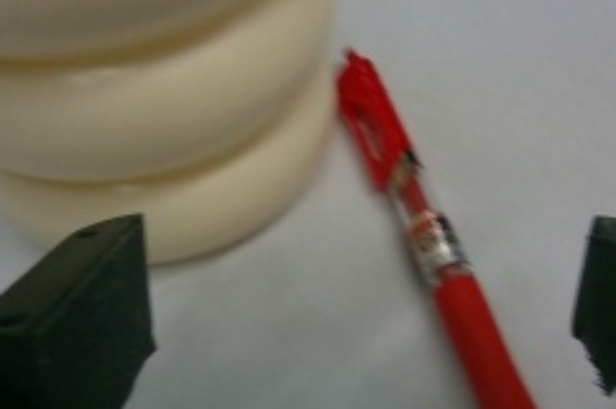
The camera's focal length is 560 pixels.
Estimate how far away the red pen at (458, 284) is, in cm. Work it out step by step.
Physical size ~ 1.1 cm
Opposite edges: (432, 297), (474, 277)
Size in pixels = sqrt((474 - 432)**2 + (297 - 277)**2) = 47 px
Distance from the camera = focal length * physical size / size in pixels = 560 * 1.1 / 47 = 13.1 cm
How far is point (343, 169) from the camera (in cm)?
16.8
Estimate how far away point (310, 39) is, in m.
0.123
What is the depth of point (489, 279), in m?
0.145
